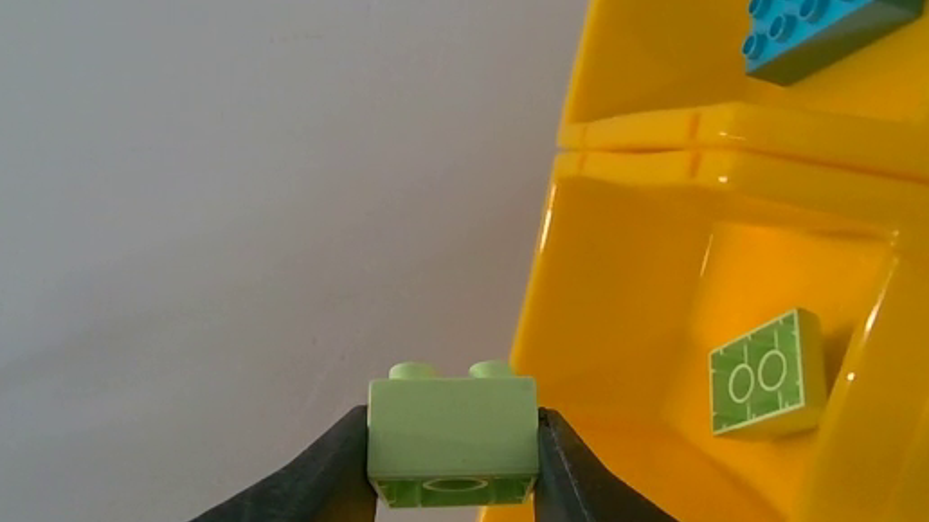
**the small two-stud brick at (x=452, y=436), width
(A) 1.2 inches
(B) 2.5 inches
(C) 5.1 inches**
(A)

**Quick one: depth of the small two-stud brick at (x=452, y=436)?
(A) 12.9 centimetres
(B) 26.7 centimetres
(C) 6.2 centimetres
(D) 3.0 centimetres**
(A)

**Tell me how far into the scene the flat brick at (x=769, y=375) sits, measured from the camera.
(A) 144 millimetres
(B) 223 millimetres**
(B)

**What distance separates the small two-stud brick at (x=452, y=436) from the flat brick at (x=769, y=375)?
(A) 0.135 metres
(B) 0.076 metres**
(A)

